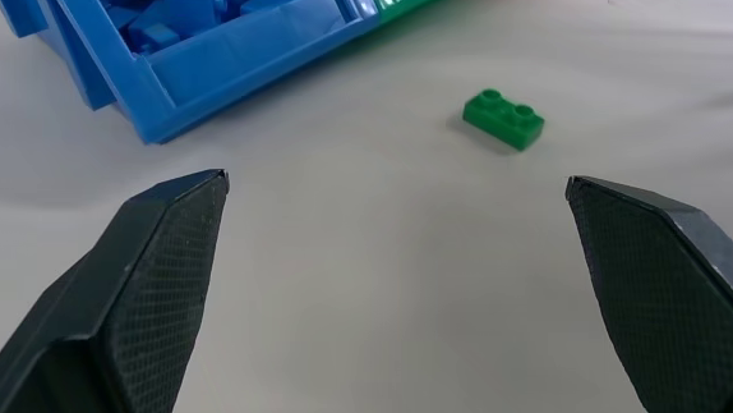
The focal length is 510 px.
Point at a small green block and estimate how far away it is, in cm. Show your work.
Location: (515, 124)
Opposite edges: (470, 101), (540, 136)
Span in the image = √((540 − 470)² + (136 − 101)²) = 78 px
Real span ≈ 3.3 cm
Distance from the camera = focal length × real span ÷ span in the image = 510 × 3.3 ÷ 78 = 21.6 cm
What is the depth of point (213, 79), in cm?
19.4
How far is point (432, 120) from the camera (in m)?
0.227
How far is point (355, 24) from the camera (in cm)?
23.0
